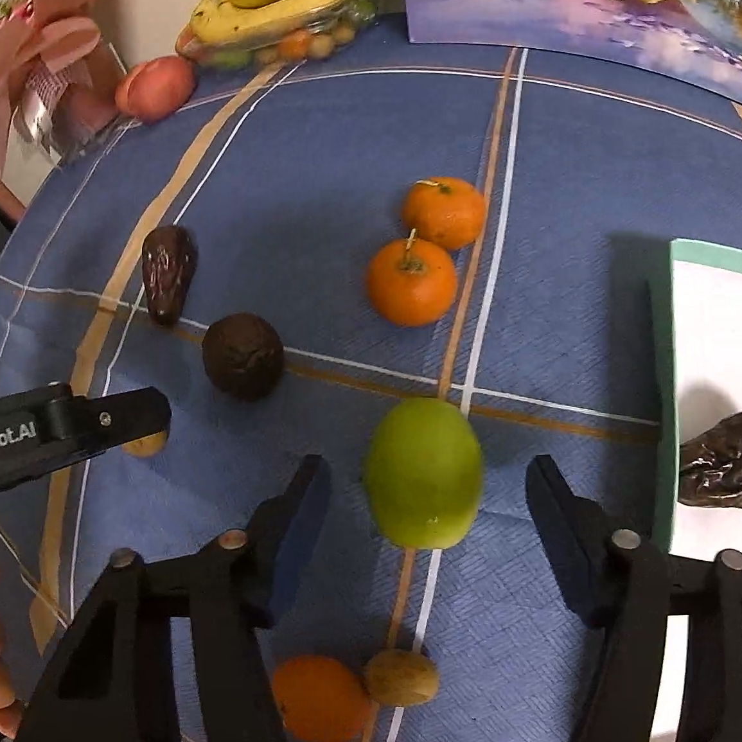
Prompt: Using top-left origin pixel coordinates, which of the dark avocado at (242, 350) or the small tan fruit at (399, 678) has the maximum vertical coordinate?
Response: the small tan fruit

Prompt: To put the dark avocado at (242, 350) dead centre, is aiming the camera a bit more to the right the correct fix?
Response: no

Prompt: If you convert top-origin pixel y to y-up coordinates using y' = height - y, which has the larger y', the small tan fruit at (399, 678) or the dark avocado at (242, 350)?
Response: the dark avocado

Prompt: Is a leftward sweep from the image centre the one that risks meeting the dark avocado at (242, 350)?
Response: yes

